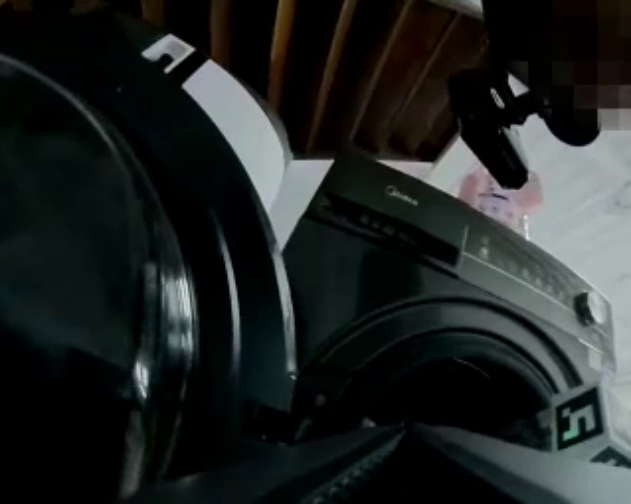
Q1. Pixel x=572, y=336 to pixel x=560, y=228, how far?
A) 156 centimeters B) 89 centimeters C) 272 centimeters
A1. C

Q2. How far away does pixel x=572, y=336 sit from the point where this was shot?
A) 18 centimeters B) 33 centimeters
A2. B

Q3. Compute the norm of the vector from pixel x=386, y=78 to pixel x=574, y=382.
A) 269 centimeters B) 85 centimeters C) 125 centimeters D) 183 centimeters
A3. D

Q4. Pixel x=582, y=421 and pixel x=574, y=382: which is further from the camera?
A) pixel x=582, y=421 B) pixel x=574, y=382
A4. B

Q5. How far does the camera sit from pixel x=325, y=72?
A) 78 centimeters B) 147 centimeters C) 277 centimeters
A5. B

